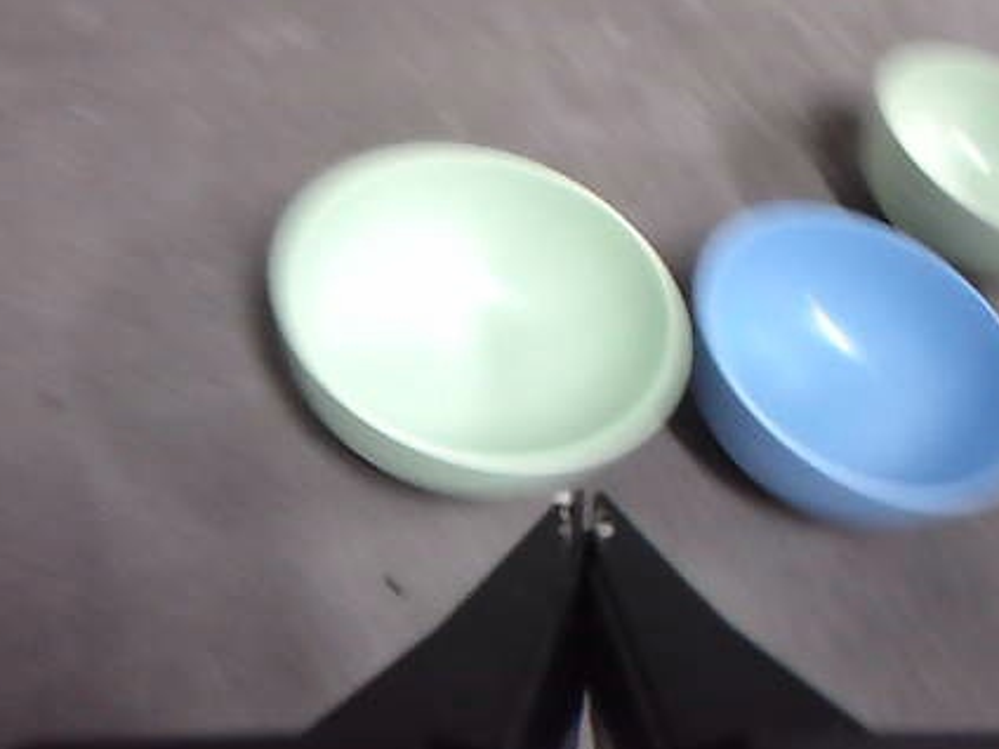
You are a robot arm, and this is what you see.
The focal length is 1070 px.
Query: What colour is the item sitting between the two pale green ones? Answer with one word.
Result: Blue
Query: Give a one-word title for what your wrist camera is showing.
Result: Bowls
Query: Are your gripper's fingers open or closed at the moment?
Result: Closed or nearly closed
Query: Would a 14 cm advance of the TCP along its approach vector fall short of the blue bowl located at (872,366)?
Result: yes
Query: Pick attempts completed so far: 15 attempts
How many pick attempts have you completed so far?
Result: I have completed 15 pick attempts so far.
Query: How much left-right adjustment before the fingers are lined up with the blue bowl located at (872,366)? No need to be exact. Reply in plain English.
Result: 12 cm right.
